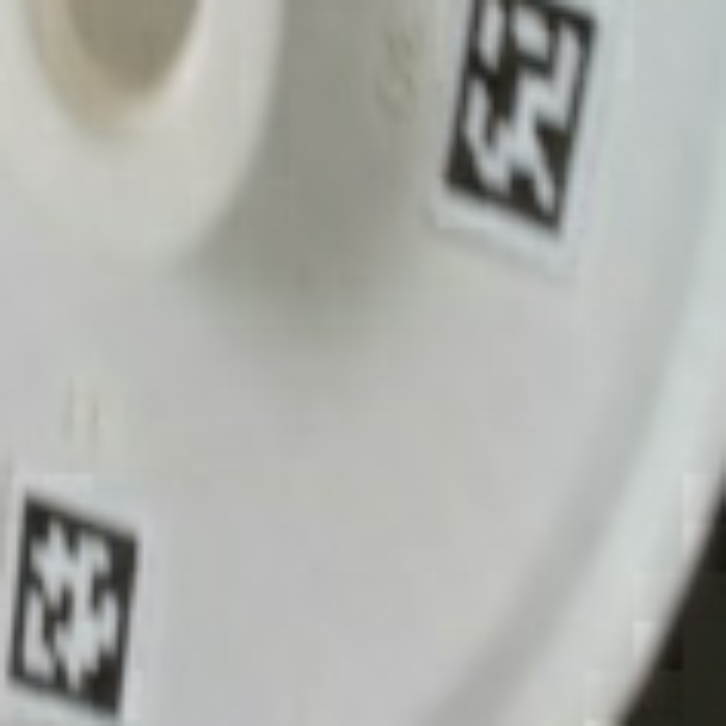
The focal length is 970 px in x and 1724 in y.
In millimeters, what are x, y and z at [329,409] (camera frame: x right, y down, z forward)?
(-6, 4, 162)

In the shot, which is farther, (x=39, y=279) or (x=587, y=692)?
(x=587, y=692)

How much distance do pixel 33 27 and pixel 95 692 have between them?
0.211 feet

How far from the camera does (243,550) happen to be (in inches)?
6.45

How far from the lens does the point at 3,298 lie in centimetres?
15.2

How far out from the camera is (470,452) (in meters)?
0.167

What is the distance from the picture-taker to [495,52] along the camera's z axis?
15.7cm

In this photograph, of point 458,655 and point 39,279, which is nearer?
point 39,279

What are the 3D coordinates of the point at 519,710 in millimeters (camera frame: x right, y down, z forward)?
(27, 34, 175)

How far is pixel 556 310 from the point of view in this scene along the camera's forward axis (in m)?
0.165

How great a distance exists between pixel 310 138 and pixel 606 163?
1.86 inches

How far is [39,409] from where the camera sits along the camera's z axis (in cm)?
15.5

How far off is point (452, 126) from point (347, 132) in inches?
0.65

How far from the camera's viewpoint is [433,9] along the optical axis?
154mm

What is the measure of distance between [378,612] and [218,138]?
54 mm

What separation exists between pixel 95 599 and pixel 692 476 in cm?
10.1

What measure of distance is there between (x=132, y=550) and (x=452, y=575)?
0.055 meters

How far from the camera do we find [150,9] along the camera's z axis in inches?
5.77

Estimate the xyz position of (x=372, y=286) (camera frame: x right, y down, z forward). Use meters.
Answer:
(0.001, -0.007, 0.160)

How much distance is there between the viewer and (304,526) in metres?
0.165

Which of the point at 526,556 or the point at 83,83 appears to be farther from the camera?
the point at 526,556
